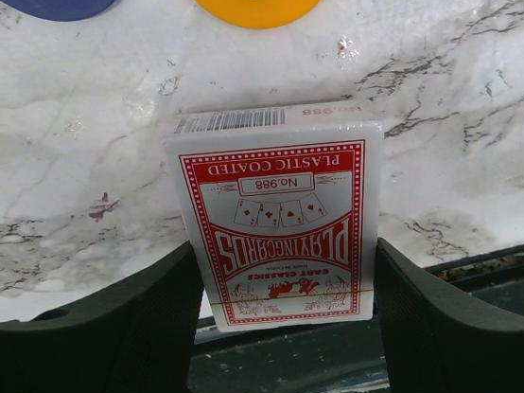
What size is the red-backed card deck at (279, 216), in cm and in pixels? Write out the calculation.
True size ≈ 6.4 cm
Edge pixels: (186, 224), (377, 208)
Size in pixels = √((377 - 186)² + (224 - 208)²) = 192 px
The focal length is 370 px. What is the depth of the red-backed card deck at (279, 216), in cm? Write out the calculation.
Depth = focal length × true size / size in pixels = 370 × 6.4 / 192 = 12.3 cm
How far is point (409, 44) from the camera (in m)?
0.12
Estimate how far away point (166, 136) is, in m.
0.11
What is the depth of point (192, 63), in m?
0.12
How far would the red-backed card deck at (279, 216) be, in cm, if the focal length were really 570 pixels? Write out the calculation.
Depth = focal length × true size / size in pixels = 570 × 6.4 / 192 = 19.0 cm
